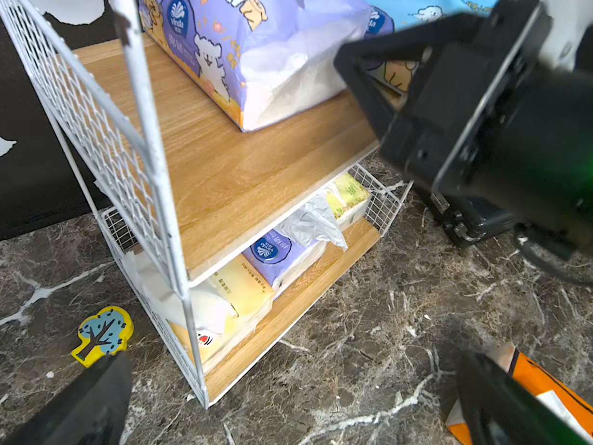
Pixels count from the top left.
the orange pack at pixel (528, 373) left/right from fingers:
22.0 centimetres right.
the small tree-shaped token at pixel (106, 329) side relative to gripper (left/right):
Left.
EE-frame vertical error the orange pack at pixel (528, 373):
20.4 centimetres down.
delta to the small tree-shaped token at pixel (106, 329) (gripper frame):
19.8 centimetres left, 18.6 centimetres down, 17.3 centimetres forward.
